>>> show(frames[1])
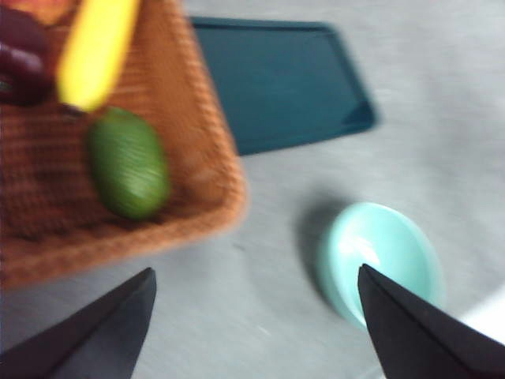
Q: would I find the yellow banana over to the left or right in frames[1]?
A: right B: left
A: B
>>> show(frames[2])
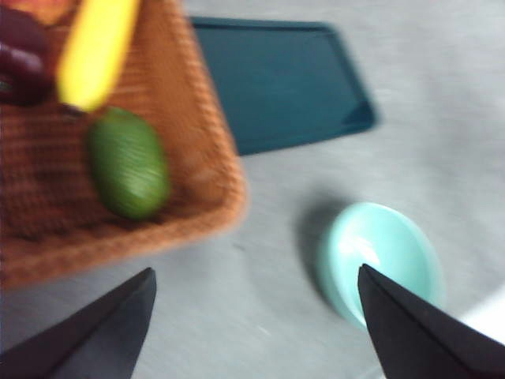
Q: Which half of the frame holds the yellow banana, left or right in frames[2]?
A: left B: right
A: A
